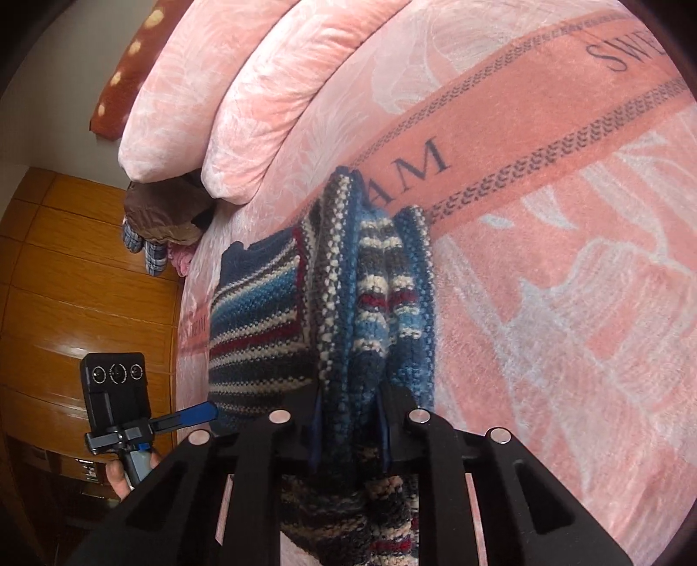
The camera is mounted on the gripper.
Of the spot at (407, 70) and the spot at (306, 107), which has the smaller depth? The spot at (407, 70).
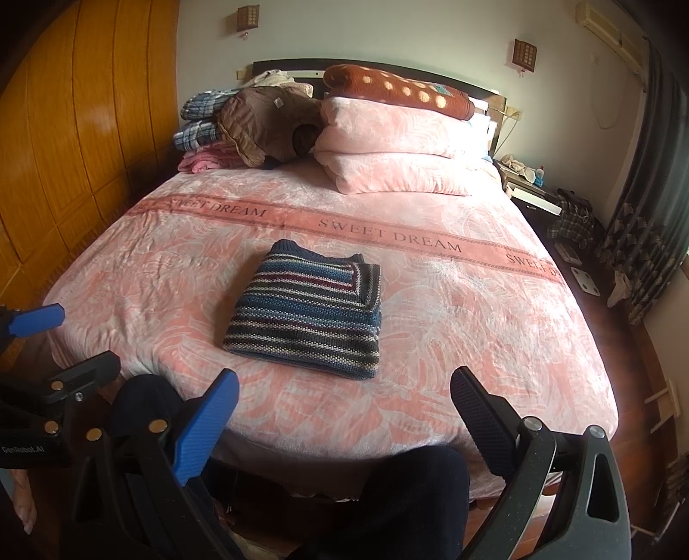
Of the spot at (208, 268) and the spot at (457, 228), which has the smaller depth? The spot at (208, 268).
